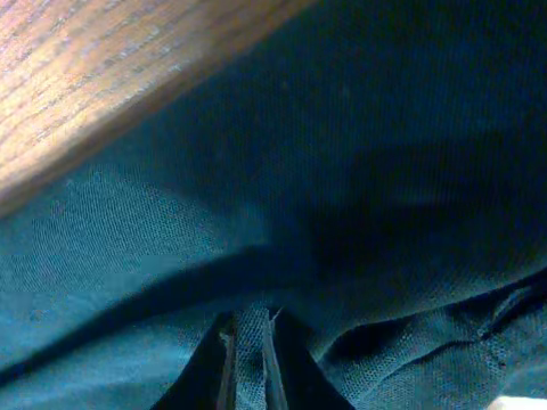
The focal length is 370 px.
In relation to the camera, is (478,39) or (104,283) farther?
(104,283)

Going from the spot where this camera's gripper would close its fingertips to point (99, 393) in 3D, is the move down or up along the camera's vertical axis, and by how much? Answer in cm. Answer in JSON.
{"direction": "down", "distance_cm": 5.3}

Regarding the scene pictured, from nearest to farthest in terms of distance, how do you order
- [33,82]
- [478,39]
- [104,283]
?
[478,39], [33,82], [104,283]

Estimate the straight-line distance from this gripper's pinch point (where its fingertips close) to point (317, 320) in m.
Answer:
0.030

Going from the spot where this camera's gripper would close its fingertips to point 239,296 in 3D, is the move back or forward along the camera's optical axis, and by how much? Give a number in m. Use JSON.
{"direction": "forward", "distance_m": 0.033}

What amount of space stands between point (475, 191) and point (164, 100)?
0.292ft

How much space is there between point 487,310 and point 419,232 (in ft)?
0.114

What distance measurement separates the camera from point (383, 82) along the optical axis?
0.312ft

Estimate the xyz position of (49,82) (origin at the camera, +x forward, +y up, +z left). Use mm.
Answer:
(108, 38, 68)

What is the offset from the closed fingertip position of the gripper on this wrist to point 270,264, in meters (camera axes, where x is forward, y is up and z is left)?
(0.028, 0.015, -0.006)

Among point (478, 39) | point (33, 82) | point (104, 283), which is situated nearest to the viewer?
point (478, 39)

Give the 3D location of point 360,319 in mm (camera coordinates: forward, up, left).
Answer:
(113, -34, -26)

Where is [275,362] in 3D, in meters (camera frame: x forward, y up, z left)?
(0.069, -0.030, 0.000)

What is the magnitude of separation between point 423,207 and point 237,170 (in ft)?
0.176

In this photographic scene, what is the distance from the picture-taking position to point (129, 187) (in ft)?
0.391

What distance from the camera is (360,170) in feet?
0.349

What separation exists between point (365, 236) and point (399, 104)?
0.039 meters

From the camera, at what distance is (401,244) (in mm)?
109

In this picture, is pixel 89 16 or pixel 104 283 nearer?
pixel 89 16

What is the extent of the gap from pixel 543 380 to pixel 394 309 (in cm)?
6.3

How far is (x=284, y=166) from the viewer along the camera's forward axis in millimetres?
109

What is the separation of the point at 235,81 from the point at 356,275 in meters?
0.067

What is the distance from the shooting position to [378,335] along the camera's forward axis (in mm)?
121

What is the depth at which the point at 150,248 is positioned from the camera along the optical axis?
0.127m

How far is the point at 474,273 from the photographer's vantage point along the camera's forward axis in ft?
0.330

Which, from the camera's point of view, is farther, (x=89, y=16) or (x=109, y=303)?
(x=109, y=303)

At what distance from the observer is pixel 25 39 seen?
0.336 ft
